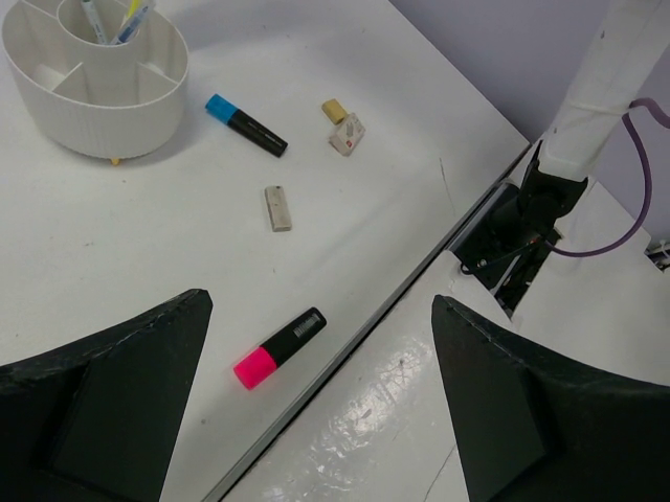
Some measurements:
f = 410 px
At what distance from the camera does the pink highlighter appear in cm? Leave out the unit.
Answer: 38.0
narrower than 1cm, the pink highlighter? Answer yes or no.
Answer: No.
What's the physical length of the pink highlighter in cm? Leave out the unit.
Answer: 10.3
